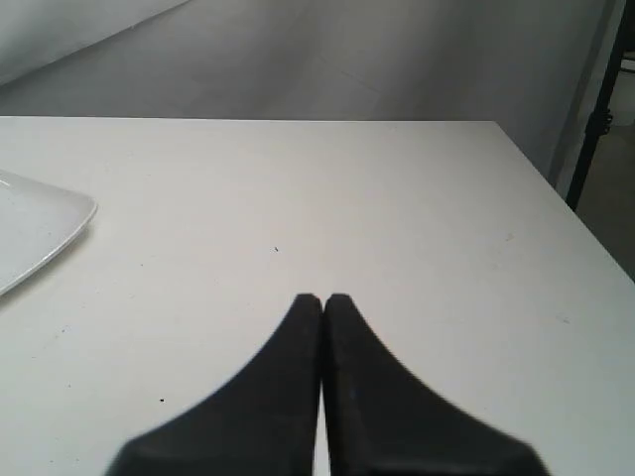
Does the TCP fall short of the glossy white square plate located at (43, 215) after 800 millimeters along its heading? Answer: Nope.
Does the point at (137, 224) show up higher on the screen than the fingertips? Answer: Yep.
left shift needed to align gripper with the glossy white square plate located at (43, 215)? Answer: Yep.
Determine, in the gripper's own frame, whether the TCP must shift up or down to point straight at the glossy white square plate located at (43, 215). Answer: Down.
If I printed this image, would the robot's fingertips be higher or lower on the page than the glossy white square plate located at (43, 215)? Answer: Lower.
